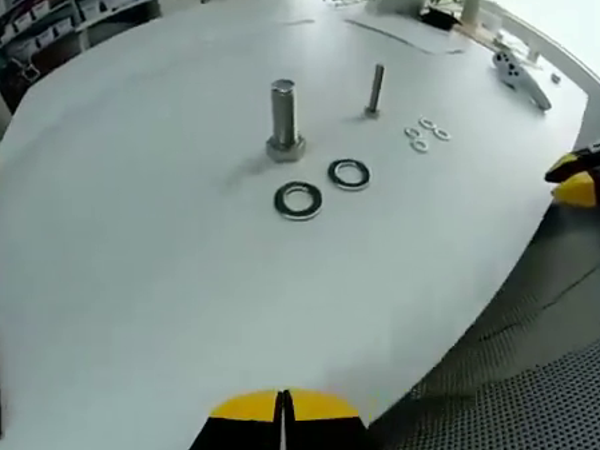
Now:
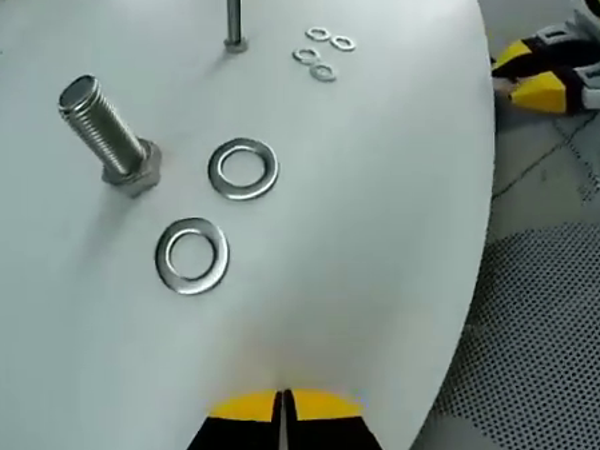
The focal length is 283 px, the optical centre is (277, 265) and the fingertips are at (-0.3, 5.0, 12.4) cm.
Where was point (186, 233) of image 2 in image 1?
[301, 189]
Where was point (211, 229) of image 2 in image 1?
[317, 193]
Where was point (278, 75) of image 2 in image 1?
[391, 138]
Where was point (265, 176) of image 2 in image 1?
[361, 183]
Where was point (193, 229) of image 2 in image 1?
[306, 189]
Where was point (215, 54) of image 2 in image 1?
[357, 112]
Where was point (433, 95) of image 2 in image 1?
[496, 187]
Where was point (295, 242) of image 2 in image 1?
[364, 221]
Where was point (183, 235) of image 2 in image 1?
[299, 189]
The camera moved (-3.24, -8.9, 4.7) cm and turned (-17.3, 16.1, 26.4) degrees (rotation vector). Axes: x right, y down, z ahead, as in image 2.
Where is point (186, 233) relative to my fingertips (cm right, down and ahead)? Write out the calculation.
Match in image 1: (301, 189)
Lens distortion: small
With the camera's turn undone = (301, 189) rotated by (17.3, -16.1, -26.4) degrees = (155, 100)
Disparity in y = 100 - 233 = -133 px
Pixels from centre = 100 - 265 = -165 px
Depth = (focal length · move down - pixels from centre · move ahead) / disparity = (283 · (-8.9) - (-165) · 4.7) / (-133) = (-2518.7 - (-775.5)) / (-133) = -1743.2 / (-133) = 13.1 cm
Right of the camera ≈ -4.4 cm
Down from the camera ≈ -1.6 cm
From the fingertips = (right, down, depth) - fingertips = (-4.4, -1.6, 13.1) - (-0.3, 5.0, 12.4) = (-4.1, -6.6, 0.7) cm
Between the fingers? no
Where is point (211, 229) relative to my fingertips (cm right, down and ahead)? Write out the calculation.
Match in image 1: (317, 193)
Lens distortion: small
With the camera's turn undone = (317, 193) rotated by (17.3, -16.1, -26.4) degrees = (175, 99)
Disparity in y = 99 - 229 = -130 px
Pixels from centre = 99 - 265 = -166 px
Depth = (focal length · move down - pixels from centre · move ahead) / disparity = (283 · (-8.9) - (-166) · 4.7) / (-130) = (-2518.7 - (-780.2)) / (-130) = -1738.5 / (-130) = 13.4 cm
Right of the camera = (x - centre x) · depth / focal length = (211 - 277) · 13.4 / 283 = -3.1 cm
Down from the camera = (y - centre y) · depth / focal length = (229 - 265) · 13.4 / 283 = -1.7 cm
From the fingertips = (right, down, depth) - fingertips = (-3.1, -1.7, 13.4) - (-0.3, 5.0, 12.4) = (-2.8, -6.7, 1.0) cm
Between the fingers? no
